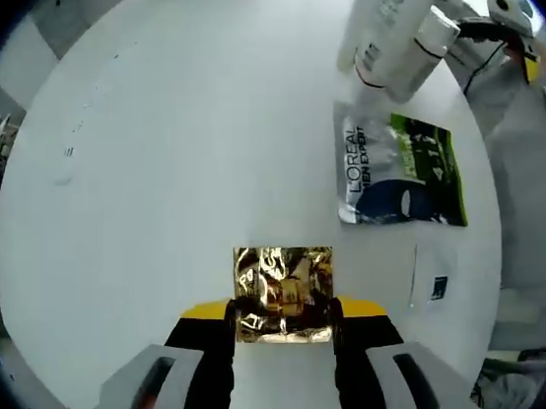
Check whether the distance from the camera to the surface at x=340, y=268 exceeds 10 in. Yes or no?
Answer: No
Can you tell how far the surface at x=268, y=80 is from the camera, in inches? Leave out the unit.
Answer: 7.4
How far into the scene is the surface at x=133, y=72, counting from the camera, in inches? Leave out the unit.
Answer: 8.0
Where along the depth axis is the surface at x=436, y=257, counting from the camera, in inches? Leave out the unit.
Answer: 5.7
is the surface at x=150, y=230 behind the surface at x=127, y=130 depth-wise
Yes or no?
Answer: No
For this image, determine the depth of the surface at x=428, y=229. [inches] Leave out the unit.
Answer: 6.0
